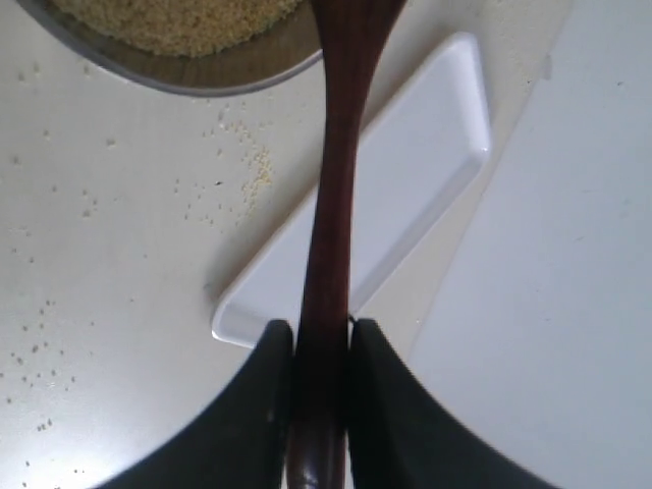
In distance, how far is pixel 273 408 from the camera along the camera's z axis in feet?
0.26

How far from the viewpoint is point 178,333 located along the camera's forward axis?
313 millimetres

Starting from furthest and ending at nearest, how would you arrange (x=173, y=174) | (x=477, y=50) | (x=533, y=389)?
1. (x=533, y=389)
2. (x=477, y=50)
3. (x=173, y=174)

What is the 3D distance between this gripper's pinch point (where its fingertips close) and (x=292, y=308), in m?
0.28

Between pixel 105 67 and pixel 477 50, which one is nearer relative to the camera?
pixel 105 67

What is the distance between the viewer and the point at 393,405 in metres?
0.08

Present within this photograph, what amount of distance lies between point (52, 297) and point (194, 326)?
0.10 metres

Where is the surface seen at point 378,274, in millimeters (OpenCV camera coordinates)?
(51, 48, 467)

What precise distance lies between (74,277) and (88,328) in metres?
0.04

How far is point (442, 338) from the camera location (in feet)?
2.20

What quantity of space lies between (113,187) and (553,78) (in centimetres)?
39.9

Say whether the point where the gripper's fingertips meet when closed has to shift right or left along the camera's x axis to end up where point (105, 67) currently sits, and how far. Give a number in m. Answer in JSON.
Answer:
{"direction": "left", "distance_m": 0.054}

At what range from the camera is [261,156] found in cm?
27.2

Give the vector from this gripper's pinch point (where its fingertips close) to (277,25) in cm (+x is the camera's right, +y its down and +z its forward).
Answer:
(-1.4, -9.6, 4.3)

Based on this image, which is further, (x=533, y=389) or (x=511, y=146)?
(x=533, y=389)

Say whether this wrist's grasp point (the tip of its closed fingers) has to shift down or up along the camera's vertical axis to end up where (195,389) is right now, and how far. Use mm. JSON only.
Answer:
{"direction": "down", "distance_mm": 89}

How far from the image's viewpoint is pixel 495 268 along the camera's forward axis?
0.57 meters

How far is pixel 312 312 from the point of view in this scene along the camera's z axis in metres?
0.11

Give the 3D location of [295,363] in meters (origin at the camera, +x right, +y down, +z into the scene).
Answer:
(-0.006, 0.029, 0.104)

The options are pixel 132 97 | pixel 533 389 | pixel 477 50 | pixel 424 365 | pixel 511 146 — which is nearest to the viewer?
pixel 132 97

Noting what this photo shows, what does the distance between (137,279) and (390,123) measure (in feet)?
0.61

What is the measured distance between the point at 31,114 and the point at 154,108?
0.05 m

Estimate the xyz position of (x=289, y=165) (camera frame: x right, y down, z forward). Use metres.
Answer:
(-0.020, -0.034, 0.292)

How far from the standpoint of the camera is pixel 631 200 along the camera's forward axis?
17.16 inches

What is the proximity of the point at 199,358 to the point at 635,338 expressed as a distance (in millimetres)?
392

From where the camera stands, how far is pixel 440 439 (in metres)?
0.07

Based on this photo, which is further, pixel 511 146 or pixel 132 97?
pixel 511 146
